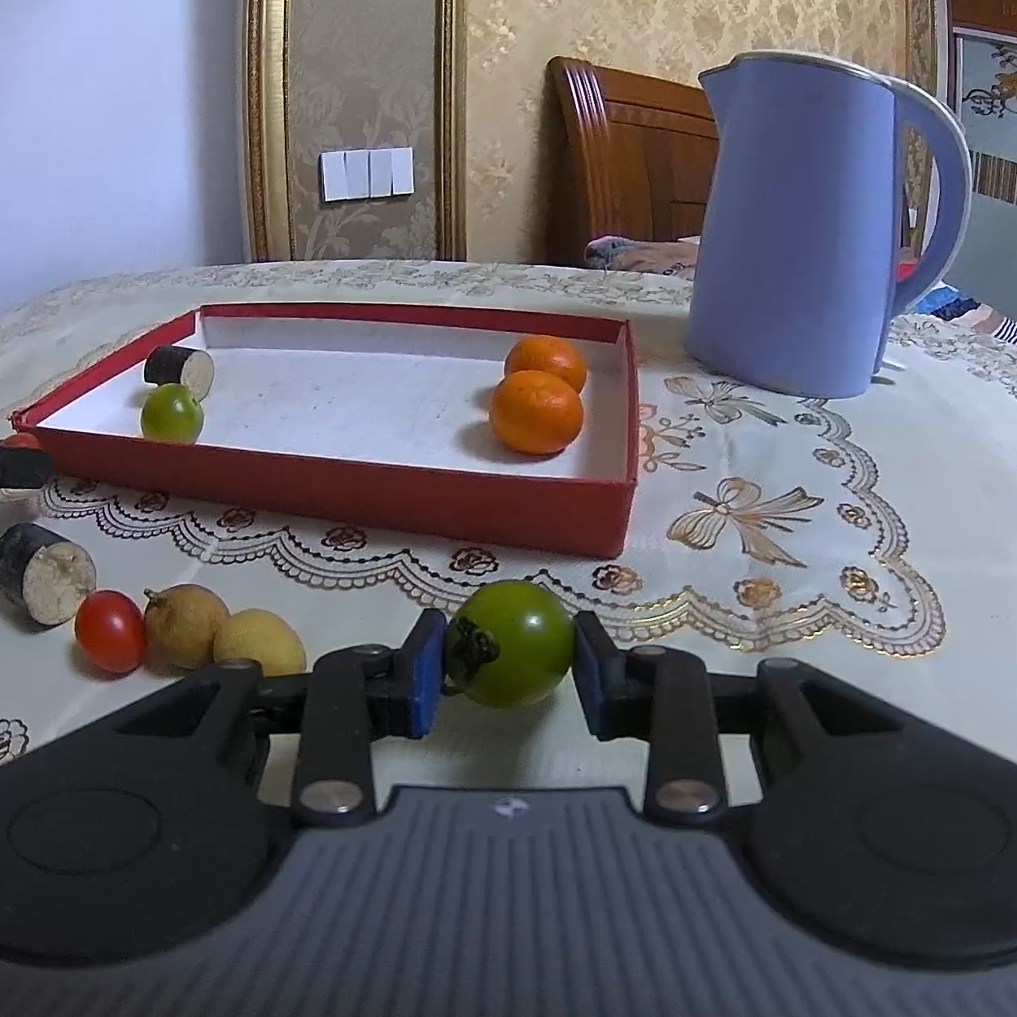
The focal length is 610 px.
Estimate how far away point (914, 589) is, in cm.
20.6
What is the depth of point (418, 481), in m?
0.220
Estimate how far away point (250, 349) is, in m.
0.416
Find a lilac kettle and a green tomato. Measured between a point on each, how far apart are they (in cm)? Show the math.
Lilac kettle: at (800, 295), depth ≈ 35.1 cm
Green tomato: at (510, 636), depth ≈ 12.6 cm
Gap in the image plane ≈ 24.2 cm
Depth gap = 35.1 - 12.6 = 22.5 cm
Total distance = √(gap in the image plane² + depth gap²) = √(24.2² + 22.5²) = 33.0 cm
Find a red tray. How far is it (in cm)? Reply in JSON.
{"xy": [338, 412], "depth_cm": 32.8}
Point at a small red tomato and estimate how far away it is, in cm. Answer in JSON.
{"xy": [108, 621], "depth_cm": 16.1}
